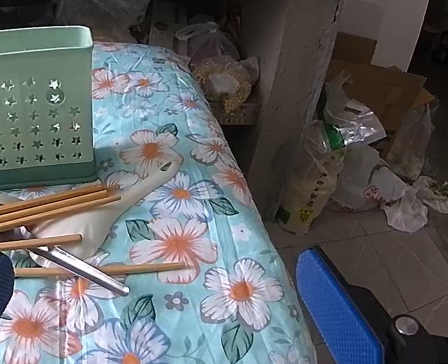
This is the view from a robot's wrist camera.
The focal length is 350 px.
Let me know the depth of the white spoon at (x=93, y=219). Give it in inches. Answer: 10.9 in
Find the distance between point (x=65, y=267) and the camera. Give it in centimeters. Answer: 24.3 cm
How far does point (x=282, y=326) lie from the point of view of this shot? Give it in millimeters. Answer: 254 mm
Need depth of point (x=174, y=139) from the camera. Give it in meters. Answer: 0.387 m
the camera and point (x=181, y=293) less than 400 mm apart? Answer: yes
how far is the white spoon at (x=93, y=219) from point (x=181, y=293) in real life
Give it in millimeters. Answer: 97 mm
